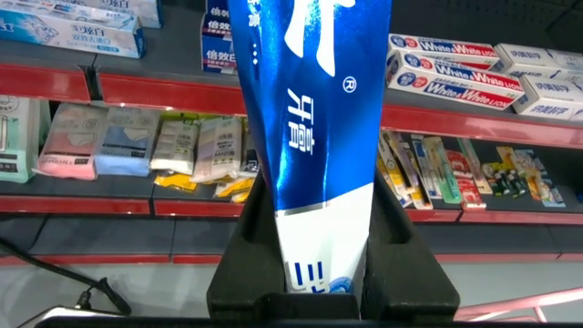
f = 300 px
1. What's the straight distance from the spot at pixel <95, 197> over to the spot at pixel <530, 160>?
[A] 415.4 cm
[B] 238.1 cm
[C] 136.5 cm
C
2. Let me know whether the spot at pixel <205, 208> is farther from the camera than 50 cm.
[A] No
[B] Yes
B
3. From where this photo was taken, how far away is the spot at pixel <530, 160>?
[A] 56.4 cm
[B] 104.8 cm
B
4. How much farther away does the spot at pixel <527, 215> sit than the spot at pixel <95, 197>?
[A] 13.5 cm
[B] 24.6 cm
B
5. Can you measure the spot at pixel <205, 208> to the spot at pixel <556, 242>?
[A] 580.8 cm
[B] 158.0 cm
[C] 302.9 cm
B
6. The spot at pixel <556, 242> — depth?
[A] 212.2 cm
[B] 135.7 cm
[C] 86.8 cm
B
